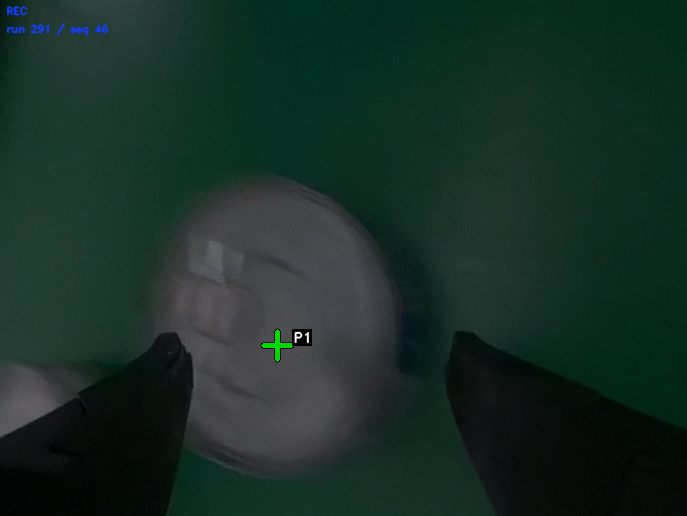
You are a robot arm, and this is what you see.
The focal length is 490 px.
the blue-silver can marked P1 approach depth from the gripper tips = 3.6 centimeters.
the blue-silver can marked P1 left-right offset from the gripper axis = Left: 0.9 centimeters.
